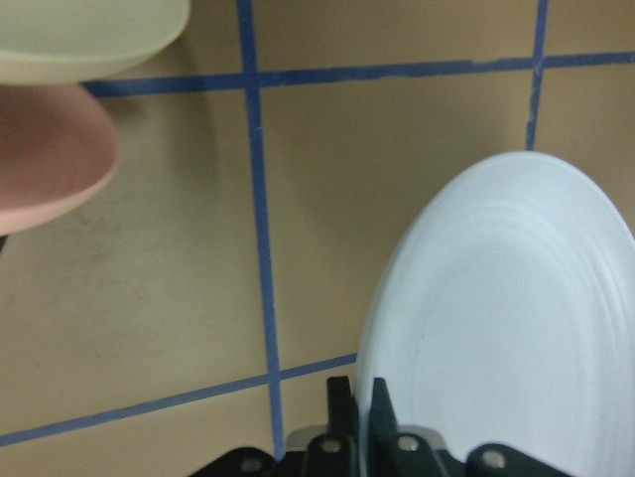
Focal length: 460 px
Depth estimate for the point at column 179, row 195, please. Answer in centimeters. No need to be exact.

32 cm

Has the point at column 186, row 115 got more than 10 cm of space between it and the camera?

Yes

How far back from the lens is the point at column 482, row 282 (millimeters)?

193 mm

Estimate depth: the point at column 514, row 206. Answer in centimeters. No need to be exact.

19 cm

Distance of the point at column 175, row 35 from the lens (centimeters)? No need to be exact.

20 cm

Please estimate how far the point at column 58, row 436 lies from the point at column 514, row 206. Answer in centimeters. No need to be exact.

36 cm

